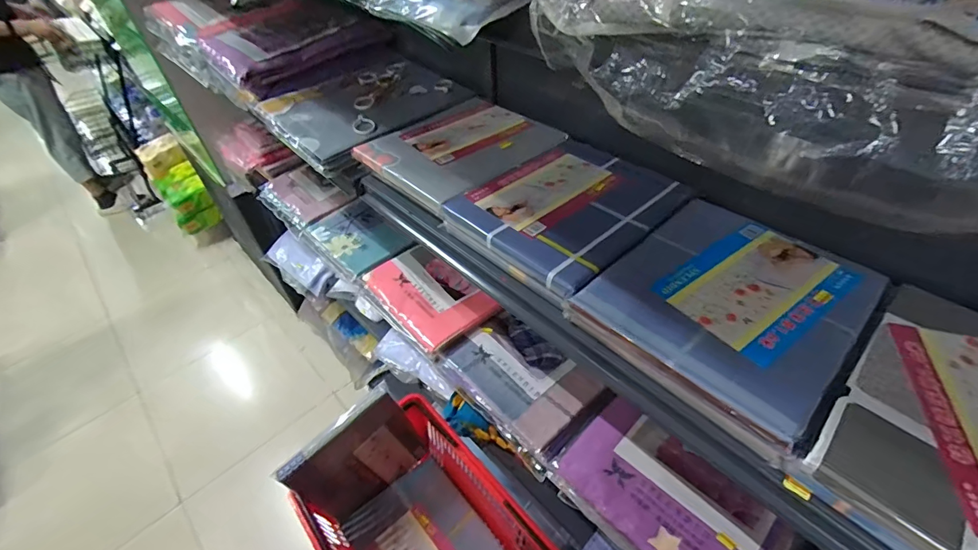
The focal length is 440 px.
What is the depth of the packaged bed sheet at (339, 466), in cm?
92.1
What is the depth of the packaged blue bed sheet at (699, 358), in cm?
50.6
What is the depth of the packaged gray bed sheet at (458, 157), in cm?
75.8
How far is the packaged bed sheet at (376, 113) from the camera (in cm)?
89.5
